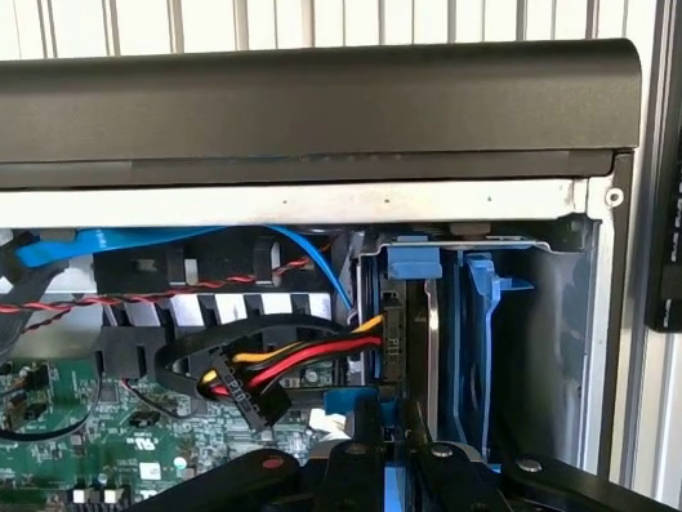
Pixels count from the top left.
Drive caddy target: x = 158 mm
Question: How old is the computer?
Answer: I can't tell its age from the photo.

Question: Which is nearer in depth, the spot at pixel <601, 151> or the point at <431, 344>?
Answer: the spot at pixel <601, 151>

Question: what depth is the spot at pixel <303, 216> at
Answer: ~5.6 inches

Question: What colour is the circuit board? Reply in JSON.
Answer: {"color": "green"}

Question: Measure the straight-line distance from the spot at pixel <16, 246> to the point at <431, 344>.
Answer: ~5.8 inches

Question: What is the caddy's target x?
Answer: 158 mm

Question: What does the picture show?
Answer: A gripper reaches into an open computer case with a green circuit board, coloured cables and blue drive brackets.

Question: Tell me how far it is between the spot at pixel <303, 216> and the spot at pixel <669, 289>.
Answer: ~9.5 inches

